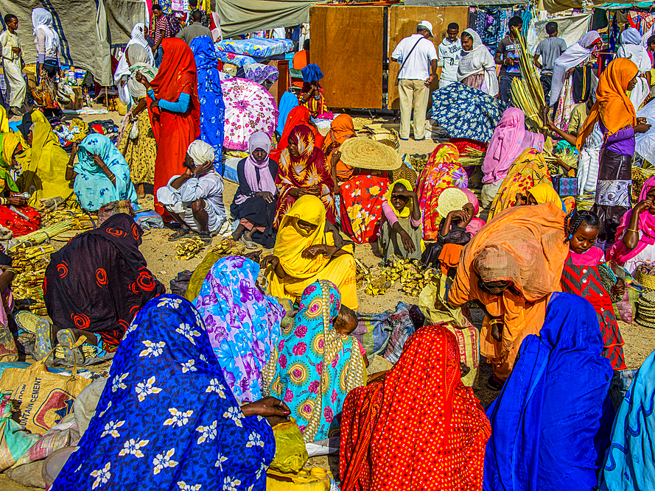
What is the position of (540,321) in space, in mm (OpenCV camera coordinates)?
(1540, 548, 3724)

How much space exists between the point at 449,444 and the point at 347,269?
2.76 m

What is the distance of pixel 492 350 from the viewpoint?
413 cm

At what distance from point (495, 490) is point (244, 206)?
5.00 m

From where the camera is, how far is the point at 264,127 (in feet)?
33.2

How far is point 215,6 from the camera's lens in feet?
48.0

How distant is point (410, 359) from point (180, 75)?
6.44 meters

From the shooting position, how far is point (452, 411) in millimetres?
2737

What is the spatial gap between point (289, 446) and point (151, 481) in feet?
3.41

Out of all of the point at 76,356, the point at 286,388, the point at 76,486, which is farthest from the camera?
the point at 76,356

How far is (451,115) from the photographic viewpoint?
8.82 meters

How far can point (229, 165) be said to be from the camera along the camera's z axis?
9.23 meters

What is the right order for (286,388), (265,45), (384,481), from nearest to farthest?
(384,481)
(286,388)
(265,45)

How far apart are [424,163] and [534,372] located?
6372 millimetres

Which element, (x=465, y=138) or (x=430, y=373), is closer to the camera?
(x=430, y=373)

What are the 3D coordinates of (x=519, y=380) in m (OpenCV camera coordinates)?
(1.08, 0.75, 2.88)

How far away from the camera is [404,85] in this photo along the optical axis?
11.0m

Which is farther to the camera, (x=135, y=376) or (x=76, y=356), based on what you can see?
(x=76, y=356)

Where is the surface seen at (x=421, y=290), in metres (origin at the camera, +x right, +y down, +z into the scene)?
(1.04, 0.49, 5.67)

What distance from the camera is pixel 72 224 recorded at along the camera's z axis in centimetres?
728

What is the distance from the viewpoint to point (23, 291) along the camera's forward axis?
556 cm

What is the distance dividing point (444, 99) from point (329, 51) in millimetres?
4718

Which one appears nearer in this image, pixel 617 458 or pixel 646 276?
pixel 617 458
